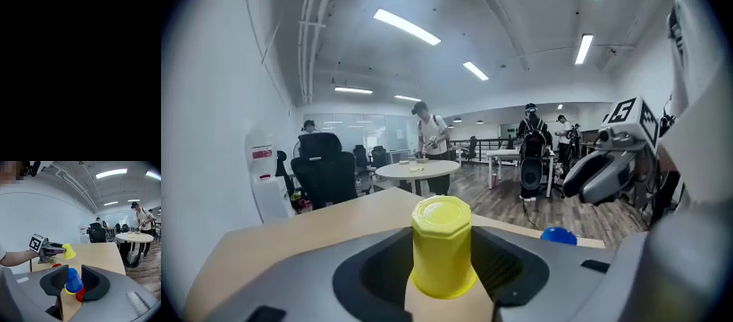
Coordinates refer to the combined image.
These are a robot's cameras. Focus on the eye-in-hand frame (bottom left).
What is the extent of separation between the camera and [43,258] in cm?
20.4

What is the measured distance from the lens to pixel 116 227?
408.0cm

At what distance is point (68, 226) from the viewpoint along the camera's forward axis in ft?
4.532

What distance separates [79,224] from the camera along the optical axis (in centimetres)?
193.9

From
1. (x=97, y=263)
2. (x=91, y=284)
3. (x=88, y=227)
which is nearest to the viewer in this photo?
(x=91, y=284)

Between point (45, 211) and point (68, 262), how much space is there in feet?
3.706

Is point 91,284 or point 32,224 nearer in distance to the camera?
point 91,284

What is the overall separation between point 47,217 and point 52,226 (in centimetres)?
22.0

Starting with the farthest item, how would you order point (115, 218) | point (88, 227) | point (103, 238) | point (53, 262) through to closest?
1. point (115, 218)
2. point (88, 227)
3. point (103, 238)
4. point (53, 262)

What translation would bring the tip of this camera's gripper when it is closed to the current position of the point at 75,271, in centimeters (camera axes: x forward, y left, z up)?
(4.8, -0.5, -5.2)

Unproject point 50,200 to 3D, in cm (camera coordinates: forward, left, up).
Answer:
(84.0, 73.6, 106.6)

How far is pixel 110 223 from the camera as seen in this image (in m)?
4.435

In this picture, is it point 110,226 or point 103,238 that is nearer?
point 103,238

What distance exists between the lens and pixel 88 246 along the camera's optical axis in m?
0.798

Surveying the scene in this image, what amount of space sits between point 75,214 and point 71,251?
1877 millimetres

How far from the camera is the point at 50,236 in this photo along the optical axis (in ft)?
2.932

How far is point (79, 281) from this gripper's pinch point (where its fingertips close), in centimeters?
10.4

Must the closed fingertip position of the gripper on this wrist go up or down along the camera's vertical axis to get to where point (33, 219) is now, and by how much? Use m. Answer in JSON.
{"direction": "up", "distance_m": 0.466}

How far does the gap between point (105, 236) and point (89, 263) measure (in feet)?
3.078

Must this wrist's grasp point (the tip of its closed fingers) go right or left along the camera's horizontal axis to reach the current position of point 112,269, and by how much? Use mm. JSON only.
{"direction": "right", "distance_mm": 244}

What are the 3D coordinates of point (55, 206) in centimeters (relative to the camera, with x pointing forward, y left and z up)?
(98.7, 64.0, 93.4)

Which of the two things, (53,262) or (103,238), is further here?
(103,238)

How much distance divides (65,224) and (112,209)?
5.322 meters

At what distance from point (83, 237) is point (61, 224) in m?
1.001

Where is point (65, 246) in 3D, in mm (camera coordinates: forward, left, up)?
(247, 80, -25)

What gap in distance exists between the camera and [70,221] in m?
1.469

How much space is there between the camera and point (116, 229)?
4.156 meters
